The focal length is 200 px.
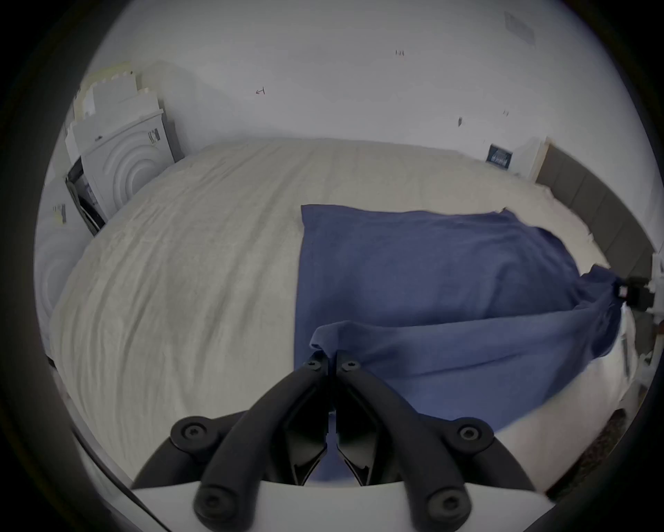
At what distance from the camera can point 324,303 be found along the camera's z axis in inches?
8.67

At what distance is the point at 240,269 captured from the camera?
0.251 m

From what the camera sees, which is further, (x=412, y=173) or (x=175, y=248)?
(x=412, y=173)

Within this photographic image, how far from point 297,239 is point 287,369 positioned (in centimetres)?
18.2

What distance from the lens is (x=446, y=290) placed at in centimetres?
22.9

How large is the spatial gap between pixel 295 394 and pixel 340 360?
0.111ft

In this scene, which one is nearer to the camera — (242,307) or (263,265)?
(242,307)

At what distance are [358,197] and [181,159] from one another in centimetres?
130.8

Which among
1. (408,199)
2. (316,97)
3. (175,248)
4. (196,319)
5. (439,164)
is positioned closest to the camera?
(196,319)

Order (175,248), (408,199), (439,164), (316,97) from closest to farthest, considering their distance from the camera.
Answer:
(175,248)
(408,199)
(439,164)
(316,97)

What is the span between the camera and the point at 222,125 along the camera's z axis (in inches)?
30.72

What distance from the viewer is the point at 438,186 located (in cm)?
42.6

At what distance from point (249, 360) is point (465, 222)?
1.388ft

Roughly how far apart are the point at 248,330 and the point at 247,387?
6.2 cm

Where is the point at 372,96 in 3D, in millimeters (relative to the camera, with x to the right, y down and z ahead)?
(181, -768, 655)

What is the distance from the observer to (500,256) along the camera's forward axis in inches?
10.49

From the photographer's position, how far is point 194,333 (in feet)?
0.623

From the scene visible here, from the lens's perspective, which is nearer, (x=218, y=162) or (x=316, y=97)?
(x=218, y=162)

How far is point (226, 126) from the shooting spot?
0.788 meters

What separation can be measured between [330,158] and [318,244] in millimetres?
396

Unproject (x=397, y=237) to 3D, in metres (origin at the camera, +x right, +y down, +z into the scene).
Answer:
(0.102, -0.045, 0.292)

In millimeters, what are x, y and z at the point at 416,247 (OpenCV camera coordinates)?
(126, -28, 277)

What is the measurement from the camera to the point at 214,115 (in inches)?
28.66
